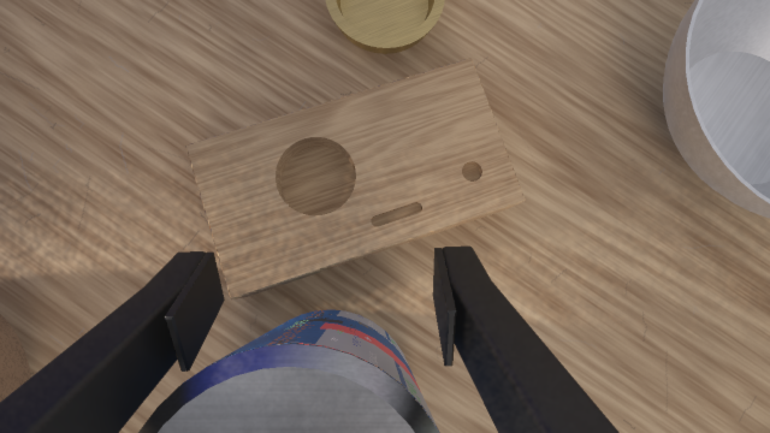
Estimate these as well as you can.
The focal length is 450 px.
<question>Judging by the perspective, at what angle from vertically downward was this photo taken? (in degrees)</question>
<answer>About 8 degrees.</answer>
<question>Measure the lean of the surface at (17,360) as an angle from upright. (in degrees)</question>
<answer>About 16 degrees.</answer>
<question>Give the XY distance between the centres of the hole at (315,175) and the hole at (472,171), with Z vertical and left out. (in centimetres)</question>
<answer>About 6.5 centimeters.</answer>
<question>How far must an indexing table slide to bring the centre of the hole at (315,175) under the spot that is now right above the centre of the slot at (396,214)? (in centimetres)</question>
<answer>About 3.7 centimeters.</answer>
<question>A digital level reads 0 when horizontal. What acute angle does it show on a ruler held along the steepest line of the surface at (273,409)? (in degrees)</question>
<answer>About 0 degrees.</answer>
